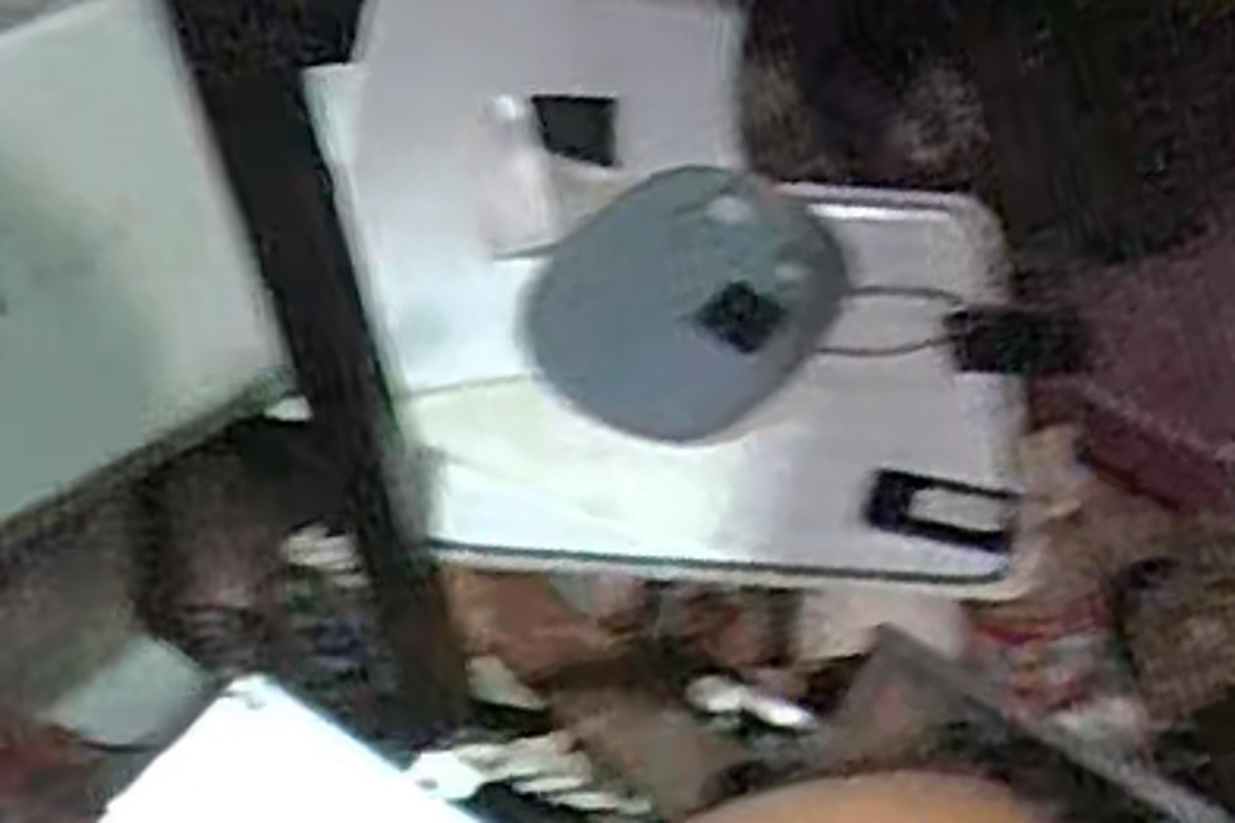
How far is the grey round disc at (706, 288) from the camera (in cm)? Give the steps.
Endpoints: (574, 410), (790, 194)
Physical size ≈ 16.8 cm
Size in pixels = √((790 − 574)² + (410 − 194)²) = 305 px
Focal length ≈ 1790 px
Depth = focal length × physical size ÷ size in pixels = 1790 × 16.8 ÷ 305 = 98.6 cm
